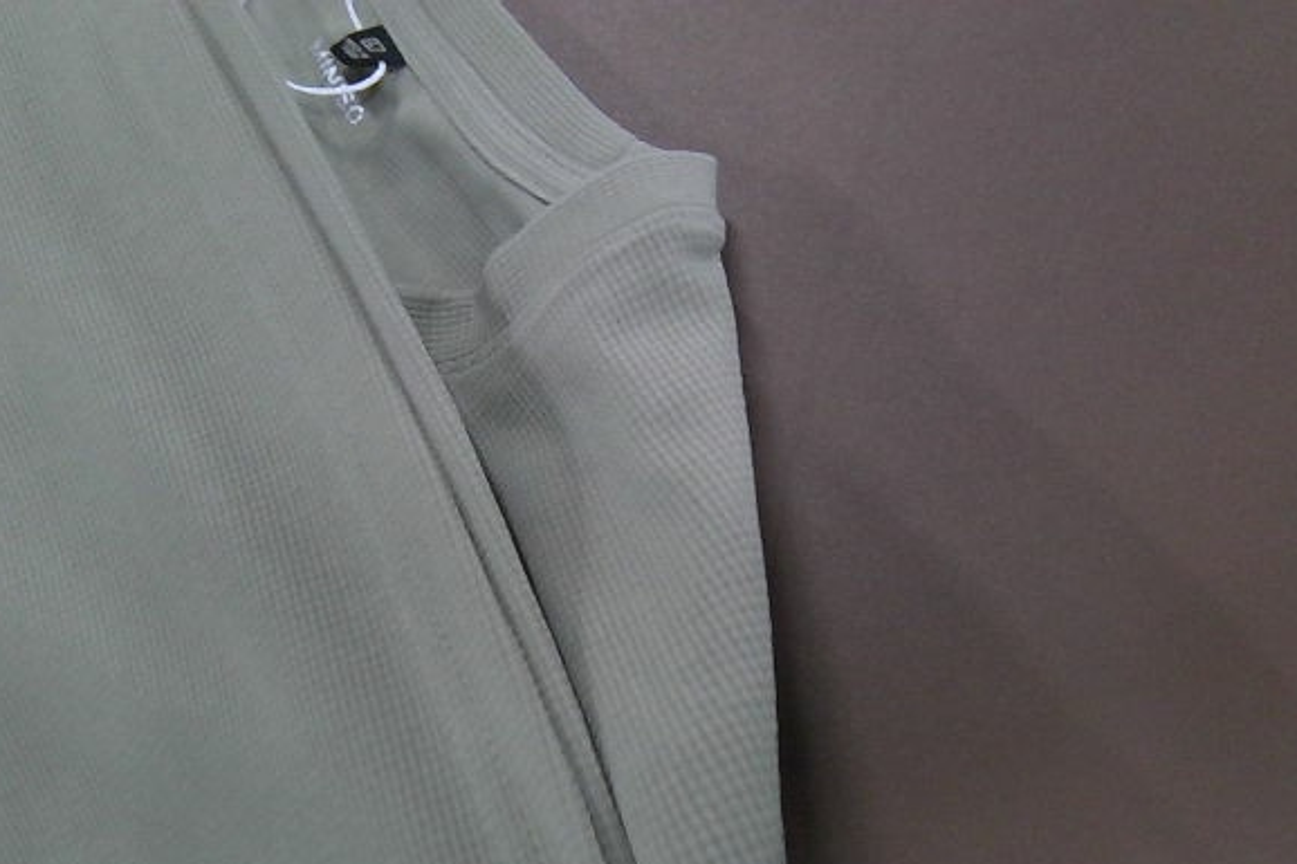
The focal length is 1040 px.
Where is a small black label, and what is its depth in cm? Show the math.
Location: (366, 46)
Endpoints: (337, 59), (393, 45)
Apparent size = √((393 − 337)² + (59 − 45)²) = 58 px
Physical size ≈ 1.5 cm
Depth = focal length × physical size / apparent size = 1040 × 1.5 / 58 = 26.9 cm
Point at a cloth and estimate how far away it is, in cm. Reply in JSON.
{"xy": [326, 672], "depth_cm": 22.5}
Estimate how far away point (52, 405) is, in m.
0.26
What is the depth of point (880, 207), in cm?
23.0
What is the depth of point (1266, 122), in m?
0.22
